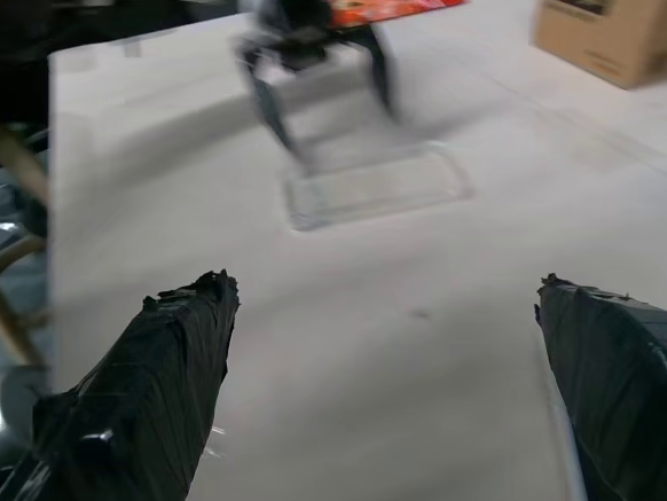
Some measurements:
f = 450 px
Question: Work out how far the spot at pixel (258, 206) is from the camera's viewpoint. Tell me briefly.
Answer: Looks like 11.8 inches.

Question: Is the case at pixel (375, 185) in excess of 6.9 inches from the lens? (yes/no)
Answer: Yes

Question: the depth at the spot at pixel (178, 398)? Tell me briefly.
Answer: Approximately 2.7 inches.

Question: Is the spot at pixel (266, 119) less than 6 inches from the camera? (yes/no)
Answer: No

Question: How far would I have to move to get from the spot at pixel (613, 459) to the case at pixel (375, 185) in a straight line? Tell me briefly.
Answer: Estimated: 9.6 inches.

